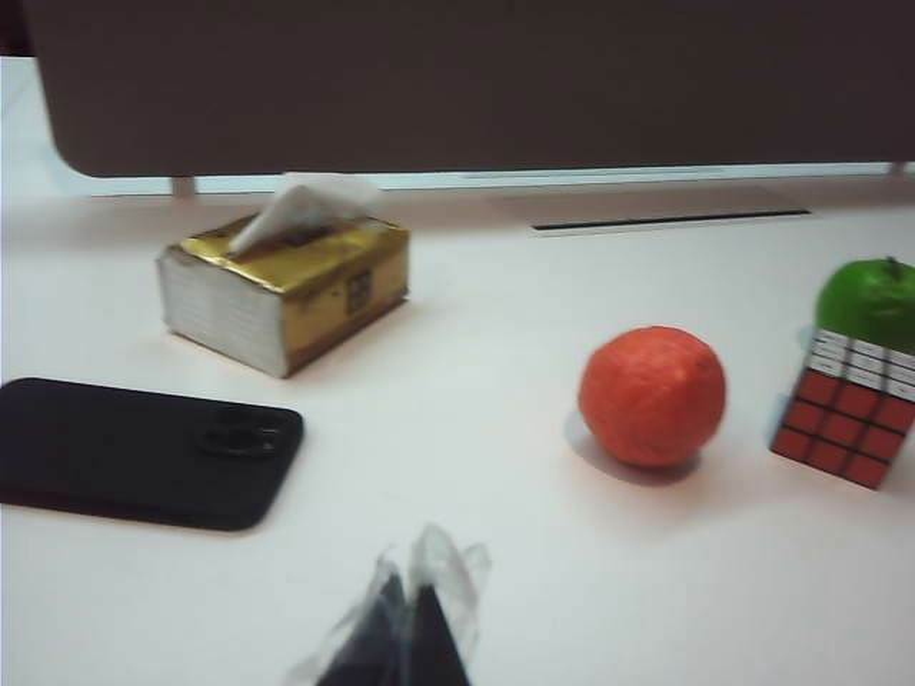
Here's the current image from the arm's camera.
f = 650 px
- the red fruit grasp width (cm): 7.2
